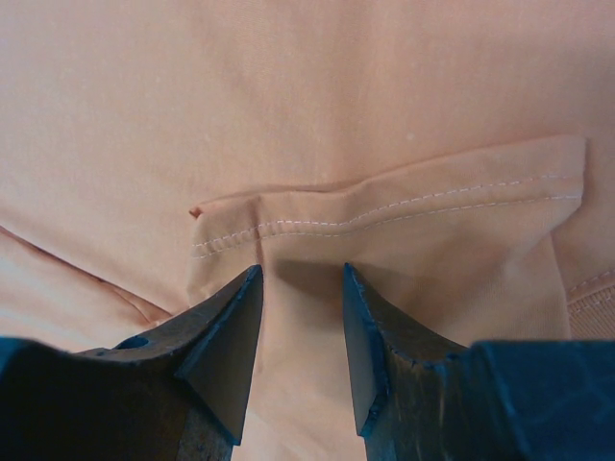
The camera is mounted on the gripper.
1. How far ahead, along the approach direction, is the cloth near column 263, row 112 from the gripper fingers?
approximately 4.3 cm
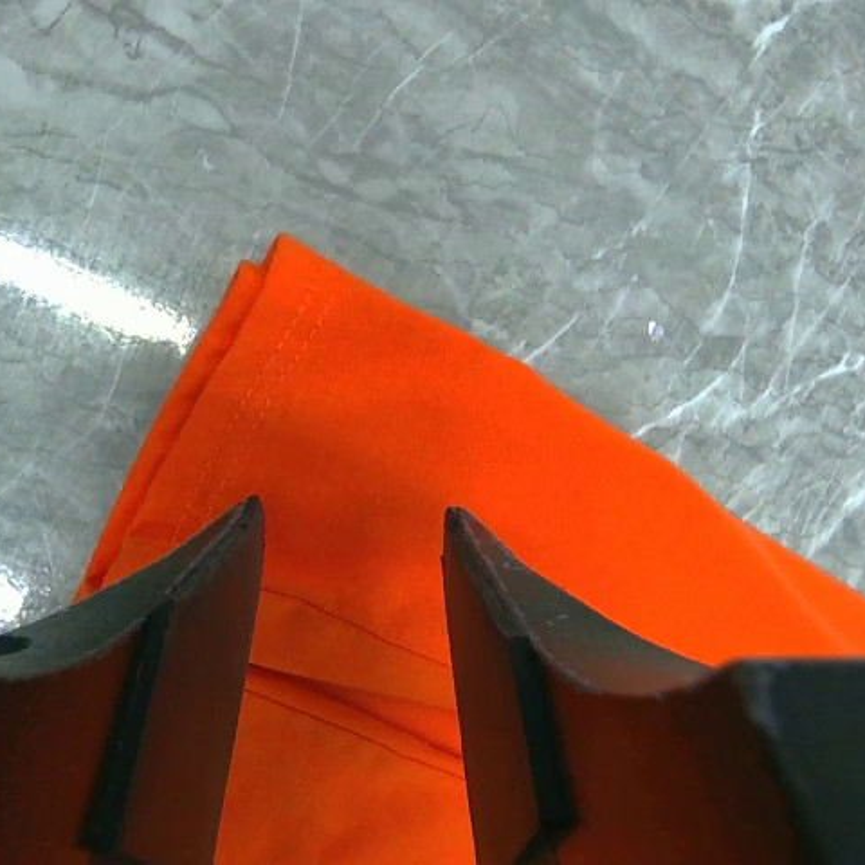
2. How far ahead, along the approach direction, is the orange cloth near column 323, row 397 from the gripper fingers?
approximately 5.6 cm
